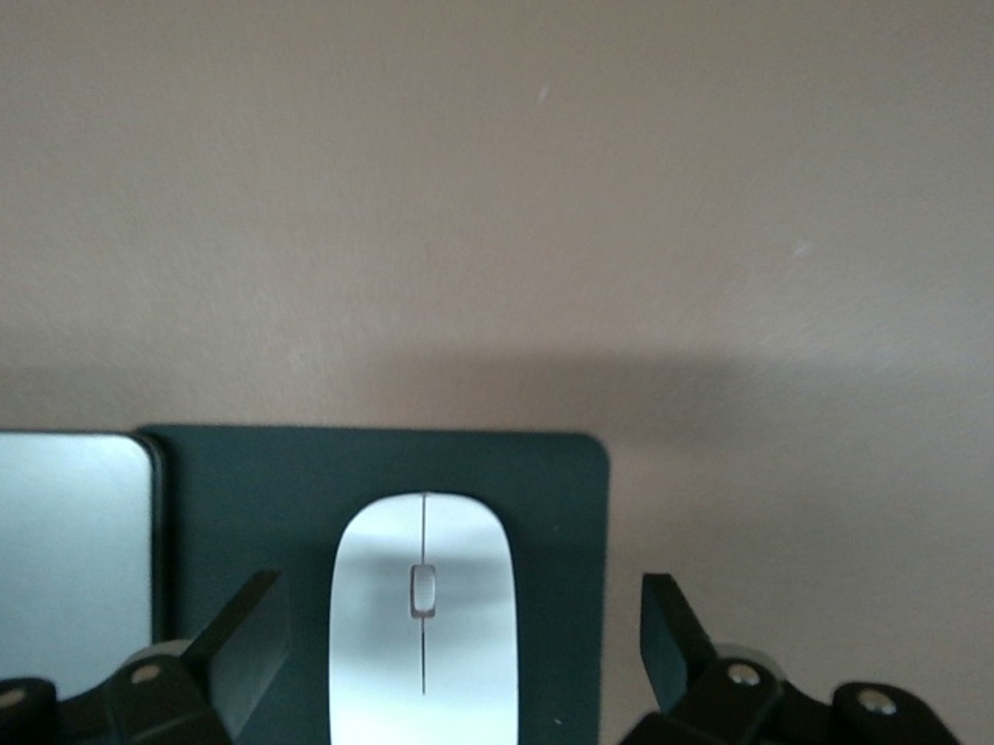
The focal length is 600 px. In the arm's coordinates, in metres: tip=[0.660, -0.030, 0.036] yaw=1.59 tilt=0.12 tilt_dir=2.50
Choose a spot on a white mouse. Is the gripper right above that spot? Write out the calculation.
White mouse: pixel (423, 623)
Going straight down, the gripper lands at: (463, 574)
Offset right in the image ≈ -0.013 m
Offset up in the image ≈ -0.015 m
Image right, in the arm's axes = (cos(yaw), sin(yaw)) = (cos(1.59), sin(1.59)) = (-0.019, 1.000)
Image up, in the arm's axes = (-sin(yaw), cos(yaw)) = (-1.000, -0.019)
Move = offset right × image right + offset up × image up = -0.013 × (-0.019, 1.000) + (-0.015) × (-1.000, -0.019) = (0.015, -0.013) m
New position = tip + move = (0.660, -0.030) + (0.015, -0.013) = (0.675, -0.043) m
Length of the move = √(0.015² + (-0.013)²) = 0.01985 m
Lined up (within 0.02 m)? 0.01985 < 0.02, so yes
